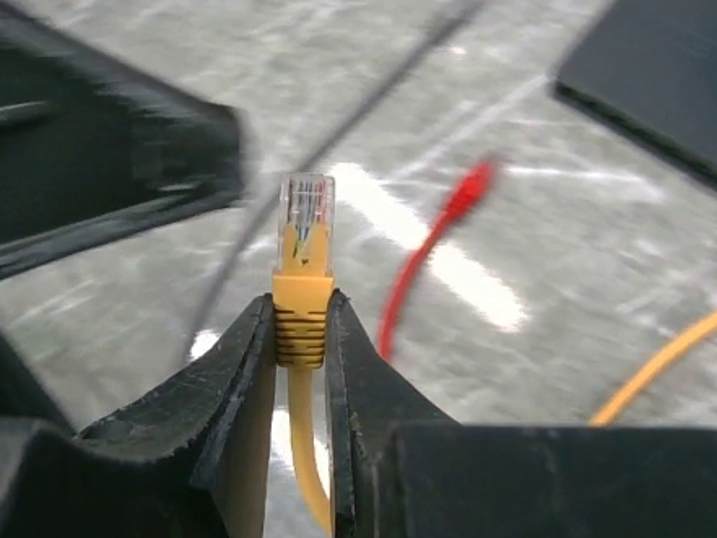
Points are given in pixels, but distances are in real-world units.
Measured point to point, point column 143, row 368 and point column 288, row 242 are 26 cm apart.
Point column 412, row 119 and point column 7, row 334 sit about 29 cm from each other.
Checking point column 210, row 444 against point column 332, row 80, the farther from the camera turns out to be point column 332, row 80.
In this image, point column 412, row 119 is behind point column 288, row 242 by roughly 23 cm.
Point column 332, row 80 lies at a distance from point column 373, row 117 of about 4 cm.
The z-distance from the camera to point column 143, row 368 is 37 cm.
The distance from the camera to point column 7, row 334 is 39 cm.
